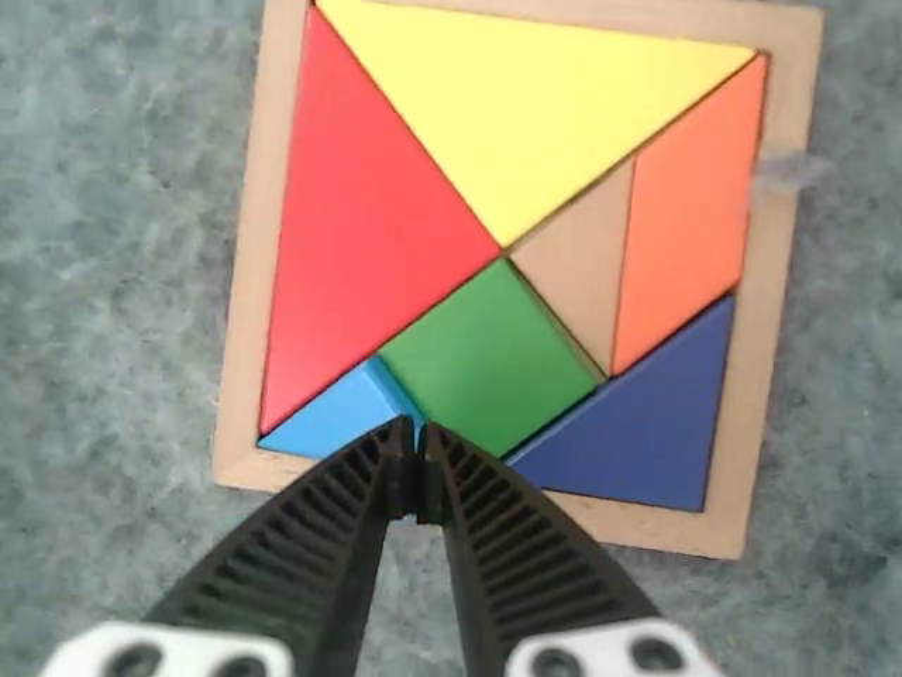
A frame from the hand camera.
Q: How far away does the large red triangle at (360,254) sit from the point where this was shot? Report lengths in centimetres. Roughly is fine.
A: roughly 15 centimetres
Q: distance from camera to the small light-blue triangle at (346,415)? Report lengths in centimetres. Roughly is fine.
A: roughly 15 centimetres
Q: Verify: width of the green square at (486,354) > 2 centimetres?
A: yes
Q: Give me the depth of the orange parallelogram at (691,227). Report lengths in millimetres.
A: roughly 149 millimetres
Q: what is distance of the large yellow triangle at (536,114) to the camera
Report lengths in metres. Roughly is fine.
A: roughly 0.15 metres
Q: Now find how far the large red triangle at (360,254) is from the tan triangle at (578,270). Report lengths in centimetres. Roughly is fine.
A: roughly 5 centimetres
